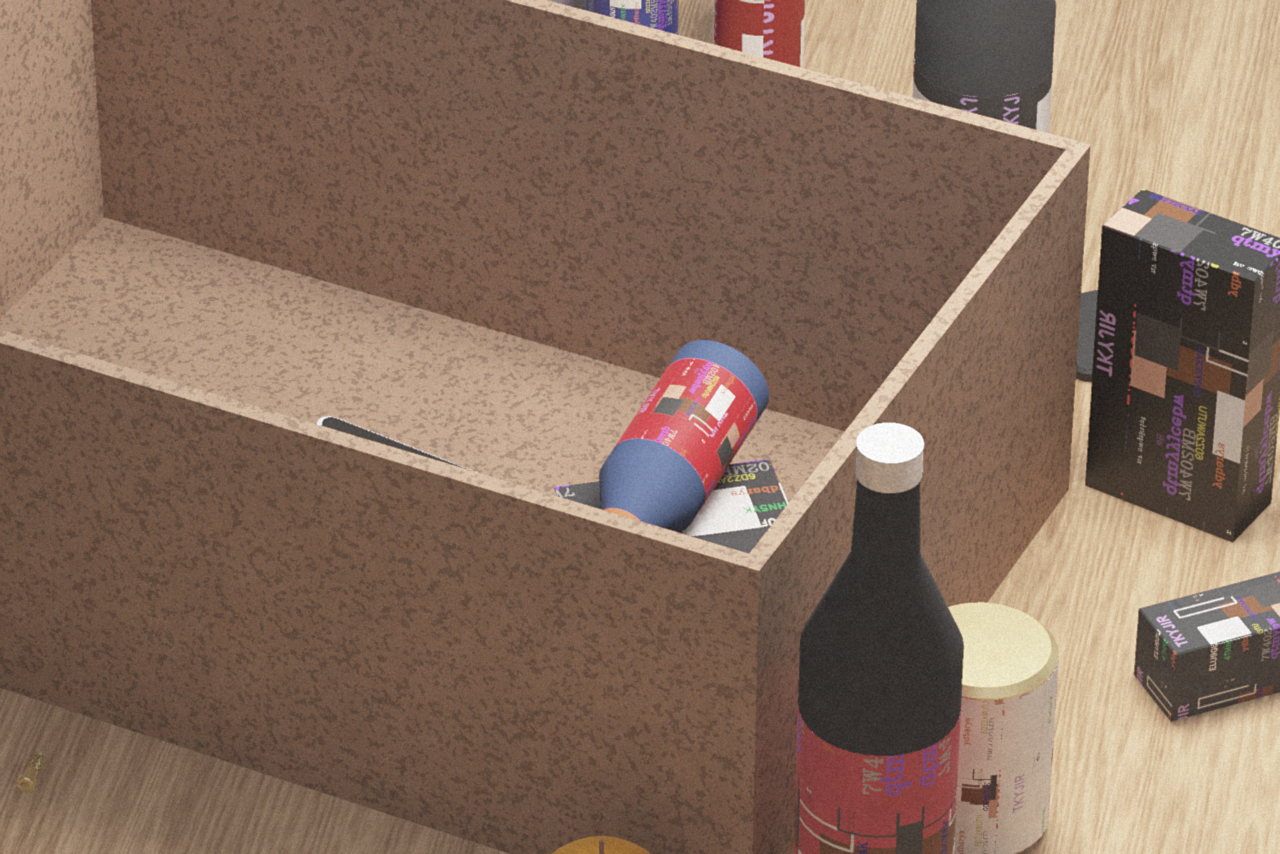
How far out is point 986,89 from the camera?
3.06 metres

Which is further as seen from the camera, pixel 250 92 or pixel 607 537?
pixel 250 92

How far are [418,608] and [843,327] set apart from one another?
0.40 m

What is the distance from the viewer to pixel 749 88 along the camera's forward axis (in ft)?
9.71

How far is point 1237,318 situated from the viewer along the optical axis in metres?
2.90

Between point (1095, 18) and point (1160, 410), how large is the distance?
1.642 ft

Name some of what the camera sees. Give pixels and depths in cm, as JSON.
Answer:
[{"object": "bolt", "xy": [31, 773], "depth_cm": 281.3}]

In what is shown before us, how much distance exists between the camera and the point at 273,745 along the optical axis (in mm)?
2811

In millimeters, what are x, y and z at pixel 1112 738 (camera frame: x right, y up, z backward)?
(238, -157, -2852)

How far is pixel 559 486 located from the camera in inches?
117.39

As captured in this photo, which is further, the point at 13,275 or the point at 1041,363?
the point at 13,275

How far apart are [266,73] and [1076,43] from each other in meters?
0.54

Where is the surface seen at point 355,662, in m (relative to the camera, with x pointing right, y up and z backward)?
(-0.139, -0.115, -2.753)

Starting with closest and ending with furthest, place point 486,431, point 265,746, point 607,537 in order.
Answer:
point 607,537, point 265,746, point 486,431

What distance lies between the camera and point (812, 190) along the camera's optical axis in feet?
9.77

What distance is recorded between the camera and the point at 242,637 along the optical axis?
2780 millimetres

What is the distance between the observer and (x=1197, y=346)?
2.93 m

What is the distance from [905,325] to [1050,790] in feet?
1.06
